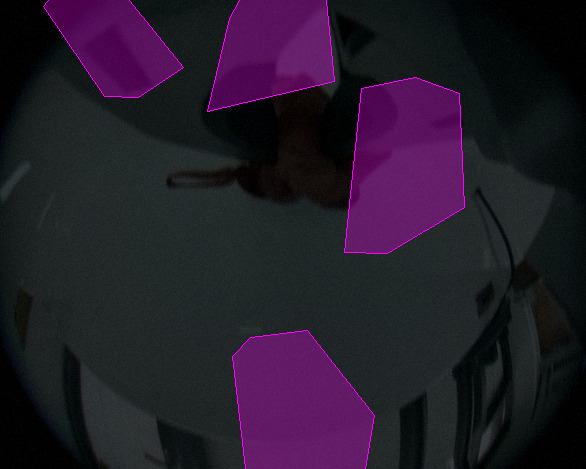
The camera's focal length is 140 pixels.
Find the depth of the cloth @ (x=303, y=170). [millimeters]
67 mm

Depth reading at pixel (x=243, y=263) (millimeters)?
122 mm

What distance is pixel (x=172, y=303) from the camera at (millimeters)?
115 mm

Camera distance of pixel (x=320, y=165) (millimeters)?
68 mm

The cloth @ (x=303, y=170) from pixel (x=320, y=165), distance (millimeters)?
10 mm

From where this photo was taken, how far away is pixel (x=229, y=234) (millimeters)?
123 mm

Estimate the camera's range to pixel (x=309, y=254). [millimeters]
125 mm

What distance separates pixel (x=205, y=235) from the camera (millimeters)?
122 mm

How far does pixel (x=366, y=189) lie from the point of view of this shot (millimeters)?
130 mm

